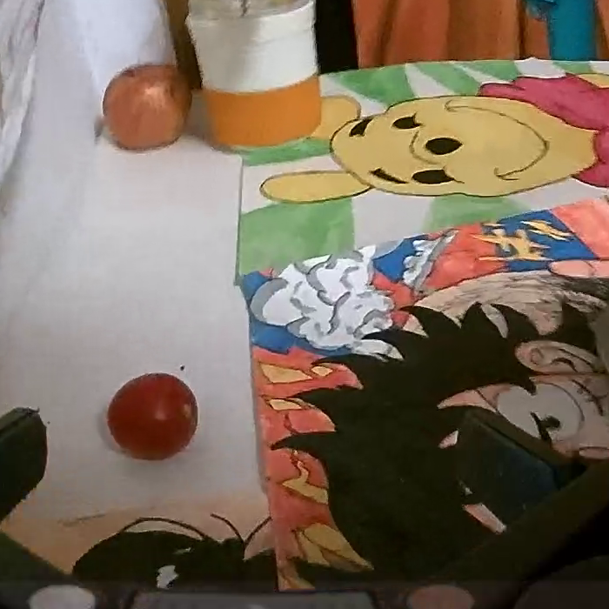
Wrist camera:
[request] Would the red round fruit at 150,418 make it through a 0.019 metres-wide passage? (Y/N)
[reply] N.
